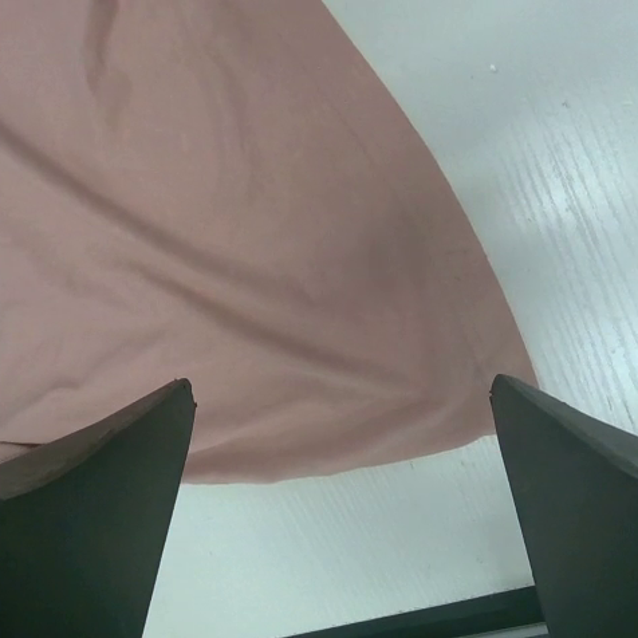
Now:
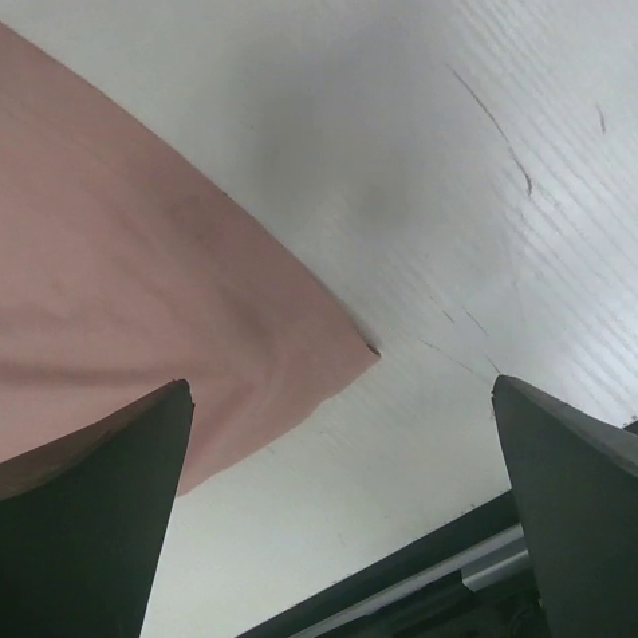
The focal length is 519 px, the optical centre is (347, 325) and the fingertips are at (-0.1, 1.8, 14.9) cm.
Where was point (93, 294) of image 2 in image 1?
[346, 291]
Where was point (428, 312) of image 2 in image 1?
[594, 394]
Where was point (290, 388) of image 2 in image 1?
[460, 416]
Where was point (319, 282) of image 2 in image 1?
[524, 343]
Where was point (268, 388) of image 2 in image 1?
[444, 410]
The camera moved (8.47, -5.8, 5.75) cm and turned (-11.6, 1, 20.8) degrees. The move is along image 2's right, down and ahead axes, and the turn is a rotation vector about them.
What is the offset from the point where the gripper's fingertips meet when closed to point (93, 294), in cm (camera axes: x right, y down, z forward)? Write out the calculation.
Match in image 1: (346, 291)
Lens distortion: small
Without the rotation = (346, 291) rotated by (11.6, -1, -20.8) degrees = (305, 189)
Parallax in x = 305 − 93 = 212 px
Pixels from centre = 305 − 347 = -42 px
Depth = (focal length × move right − pixels from centre × move ahead) / parallax = (519 × 8.47 − (-42) × 5.75) / 212 = (4395.93 − (-241.5)) / 212 = 4637.43 / 212 = 21.9 cm
Right of the camera = (x − centre x) × depth / focal length = (93 − 347) × 21.9 / 519 = -10.7 cm
Down from the camera = (y − centre y) × depth / focal length = (294 − 325) × 21.9 / 519 = -1.3 cm
From the fingertips = (right, down, depth) − fingertips = (-10.7, -1.3, 21.9) − (-0.1, 1.8, 14.9) = (-10.6, -3.1, 7.0) cm
Between the fingers? no
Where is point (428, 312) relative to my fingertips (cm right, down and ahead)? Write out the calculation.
Match in image 1: (594, 394)
Lens distortion: small
Without the rotation = (594, 394) rotated by (11.6, -1, -20.8) degrees = (575, 200)
Parallax in x = 575 − 428 = 147 px
Pixels from centre = 575 − 347 = 228 px
Depth = (focal length × move right − pixels from centre × move ahead) / parallax = (519 × 8.47 − 228 × 5.75) / 147 = (4395.93 − 1311) / 147 = 3084.93 / 147 = 21.0 cm
Right of the camera = (x − centre x) × depth / focal length = (428 − 347) × 21.0 / 519 = 3.3 cm
Down from the camera = (y − centre y) × depth / focal length = (312 − 325) × 21.0 / 519 = -0.5 cm
From the fingertips = (right, down, depth) − fingertips = (3.3, -0.5, 21.0) − (-0.1, 1.8, 14.9) = (3.4, -2.3, 6.1) cm
Between the fingers? no
